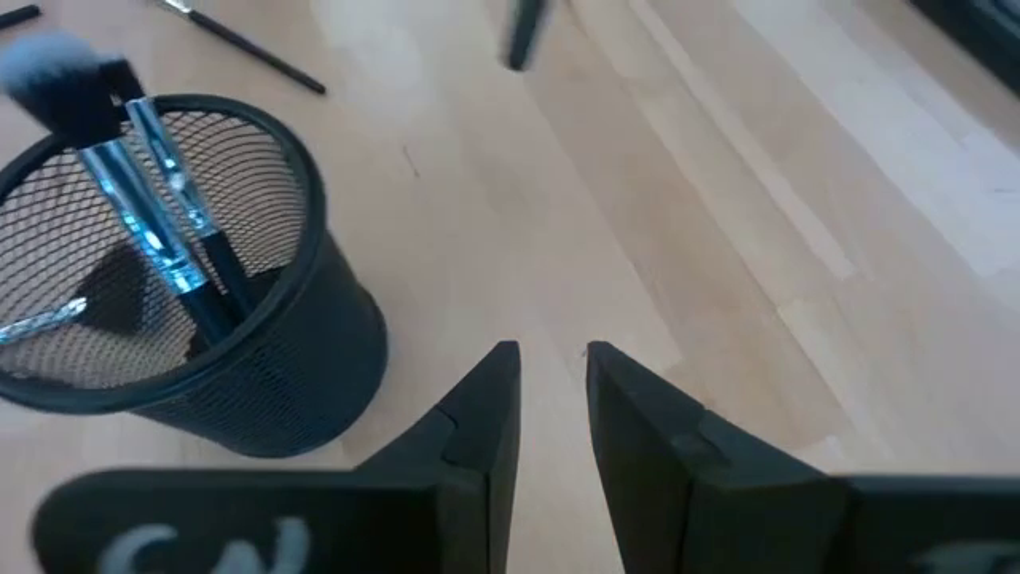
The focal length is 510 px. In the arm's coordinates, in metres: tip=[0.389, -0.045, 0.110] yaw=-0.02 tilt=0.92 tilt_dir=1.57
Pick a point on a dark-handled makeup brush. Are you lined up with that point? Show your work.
Dark-handled makeup brush: pixel (51, 78)
Where the gripper would land if lowered straight down: (544, 486)
Error right in the picture ≈ -0.119 m
Error up in the picture ≈ 0.065 m
Picture right, in the arm's axes = (cos(yaw), sin(yaw)) = (cos(-0.02), sin(-0.02)) = (1.000, -0.020)
Picture up, in the arm's axes = (-sin(yaw), cos(yaw)) = (0.020, 1.000)
Move = error right × picture right + error up × picture up = -0.119 × (1.000, -0.020) + 0.065 × (0.020, 1.000) = (-0.118, 0.067) m
Target = tip + move = (0.389, -0.045) + (-0.118, 0.067) = (0.271, 0.022) m
Distance to move = √((-0.118)² + 0.067²) = 0.136 m
Lined up (within 0.02 m)? 0.136 ≥ 0.02, so no
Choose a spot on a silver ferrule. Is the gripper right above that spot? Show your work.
Silver ferrule: pixel (112, 165)
Where the gripper would land if lowered straight down: (544, 486)
Error right in the picture ≈ -0.116 m
Error up in the picture ≈ 0.058 m
Picture right, in the arm's axes = (cos(yaw), sin(yaw)) = (cos(-0.02), sin(-0.02)) = (1.000, -0.020)
Picture up, in the arm's axes = (-sin(yaw), cos(yaw)) = (0.020, 1.000)
Move = error right × picture right + error up × picture up = -0.116 × (1.000, -0.020) + 0.058 × (0.020, 1.000) = (-0.115, 0.060) m
Target = tip + move = (0.389, -0.045) + (-0.115, 0.060) = (0.274, 0.015) m
Distance to move = √((-0.115)² + 0.060²) = 0.130 m
Lined up (within 0.02 m)? 0.130 ≥ 0.02, so no
